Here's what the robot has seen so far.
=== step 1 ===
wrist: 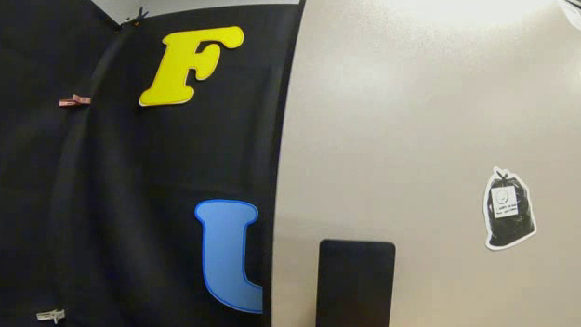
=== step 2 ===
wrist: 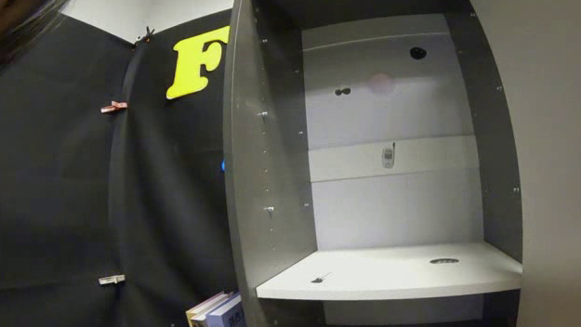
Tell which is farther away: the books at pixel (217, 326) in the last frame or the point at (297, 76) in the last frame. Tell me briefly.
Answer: The more distant is the point at (297, 76) in the last frame.
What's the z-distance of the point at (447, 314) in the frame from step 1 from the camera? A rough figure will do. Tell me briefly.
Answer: About 12 cm from the camera.
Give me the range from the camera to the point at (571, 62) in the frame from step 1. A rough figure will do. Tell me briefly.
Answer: 15 cm from the camera.
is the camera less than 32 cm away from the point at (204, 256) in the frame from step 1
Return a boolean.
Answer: False
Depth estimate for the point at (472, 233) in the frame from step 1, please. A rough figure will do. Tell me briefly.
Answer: Around 13 cm.
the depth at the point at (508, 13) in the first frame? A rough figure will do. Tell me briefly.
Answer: It's 17 cm away.
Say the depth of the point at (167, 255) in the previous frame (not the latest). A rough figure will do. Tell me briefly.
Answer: 67 cm.
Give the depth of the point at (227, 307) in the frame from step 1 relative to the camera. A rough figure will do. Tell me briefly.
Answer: Estimated at 63 cm.
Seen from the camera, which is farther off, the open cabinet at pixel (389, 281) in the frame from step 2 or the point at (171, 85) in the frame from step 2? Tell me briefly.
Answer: I think the point at (171, 85) in the frame from step 2.
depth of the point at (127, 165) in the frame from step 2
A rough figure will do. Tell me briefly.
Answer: Close to 101 cm.
